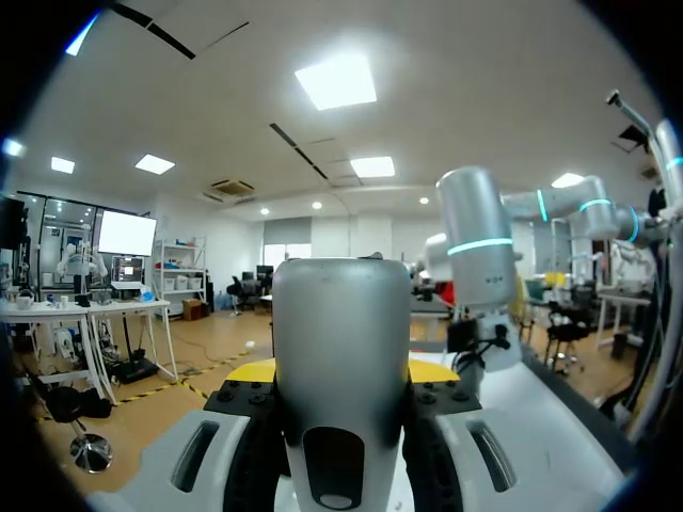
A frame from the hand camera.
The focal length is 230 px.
Distance of the grey probe at 342,320 relative to the surface at 524,337 (m)? Answer in a sentence.
As the crow flies, the surface at 524,337 to the grey probe at 342,320 is 3.42 m.

what depth is the surface at 402,97 at
Measure in m. Answer in a sentence.
Seen from the camera, the surface at 402,97 lies at a depth of 1.67 m.

What's the camera depth reading for the grey probe at 342,320 (m)? Answer in a sentence.
The grey probe at 342,320 lies at roughly 0.08 m from the camera.

